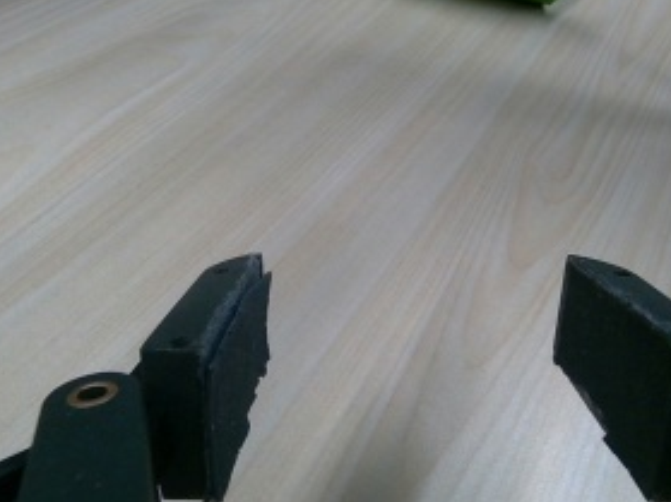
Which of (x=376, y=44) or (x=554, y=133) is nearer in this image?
(x=554, y=133)

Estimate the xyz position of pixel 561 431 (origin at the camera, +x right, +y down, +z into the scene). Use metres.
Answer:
(0.065, 0.052, 0.145)

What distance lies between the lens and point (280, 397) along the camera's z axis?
0.478ft

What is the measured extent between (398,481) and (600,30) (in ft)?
0.867

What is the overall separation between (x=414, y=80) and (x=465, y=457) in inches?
6.50

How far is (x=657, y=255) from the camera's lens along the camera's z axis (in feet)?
0.611

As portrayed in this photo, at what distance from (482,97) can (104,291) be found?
0.571 feet

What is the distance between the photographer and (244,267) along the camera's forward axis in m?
0.093

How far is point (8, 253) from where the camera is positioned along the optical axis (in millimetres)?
167

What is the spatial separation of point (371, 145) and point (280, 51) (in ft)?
0.230

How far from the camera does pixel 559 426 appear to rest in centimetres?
14.6

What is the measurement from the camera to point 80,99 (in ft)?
0.690

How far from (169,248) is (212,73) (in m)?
0.092

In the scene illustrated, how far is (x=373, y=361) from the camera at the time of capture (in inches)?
6.07

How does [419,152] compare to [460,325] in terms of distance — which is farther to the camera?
[419,152]

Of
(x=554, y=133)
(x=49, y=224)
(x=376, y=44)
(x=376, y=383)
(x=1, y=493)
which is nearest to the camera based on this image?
(x=1, y=493)

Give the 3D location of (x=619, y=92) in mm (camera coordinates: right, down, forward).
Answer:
(138, -77, 245)

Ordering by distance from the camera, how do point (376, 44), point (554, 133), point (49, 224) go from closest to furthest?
1. point (49, 224)
2. point (554, 133)
3. point (376, 44)

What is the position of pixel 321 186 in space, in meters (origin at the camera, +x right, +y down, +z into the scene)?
(-0.005, -0.024, 0.194)

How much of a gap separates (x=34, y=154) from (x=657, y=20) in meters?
0.324

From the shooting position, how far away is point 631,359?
77 mm

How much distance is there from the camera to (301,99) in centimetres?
22.1

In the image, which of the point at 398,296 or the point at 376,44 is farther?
the point at 376,44
